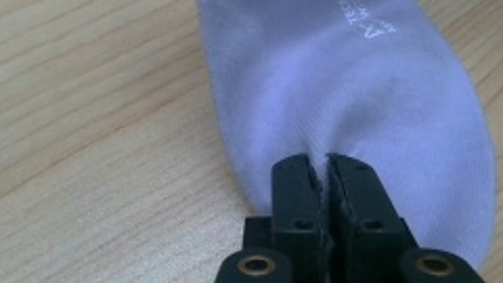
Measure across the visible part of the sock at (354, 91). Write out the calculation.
True size ≈ 6.3 cm
Opposite edges: (214, 91), (474, 91)
Size in pixels = 474 - 214 = 260 px
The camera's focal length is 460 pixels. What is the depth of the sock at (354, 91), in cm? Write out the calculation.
Depth = focal length * true size / size in pixels = 460 * 6.3 / 260 = 11.1 cm
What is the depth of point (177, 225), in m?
0.12
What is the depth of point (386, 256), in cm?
7.2
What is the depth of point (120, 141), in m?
0.12
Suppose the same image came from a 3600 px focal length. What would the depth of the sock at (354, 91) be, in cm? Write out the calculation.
Depth = focal length * true size / size in pixels = 3600 * 6.3 / 260 = 87.2 cm
